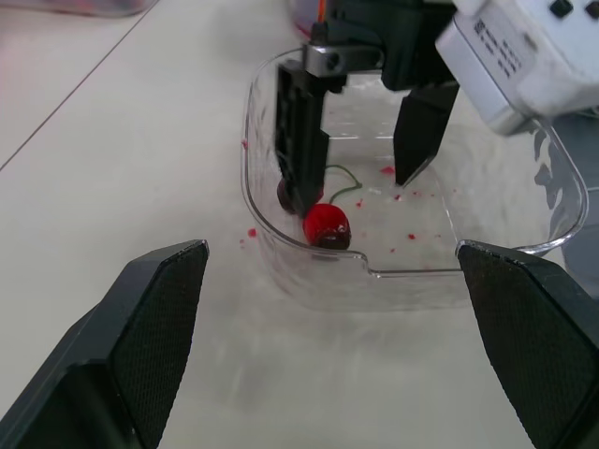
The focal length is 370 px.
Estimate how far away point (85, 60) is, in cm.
34.9
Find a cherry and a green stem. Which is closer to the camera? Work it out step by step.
Cherry: pixel (325, 224), depth ≈ 22.0 cm
Green stem: pixel (333, 196), depth ≈ 25.6 cm
Comparison: 22.0 < 25.6
Closer: cherry
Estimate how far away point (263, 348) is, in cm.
19.7
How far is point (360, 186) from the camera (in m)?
0.262
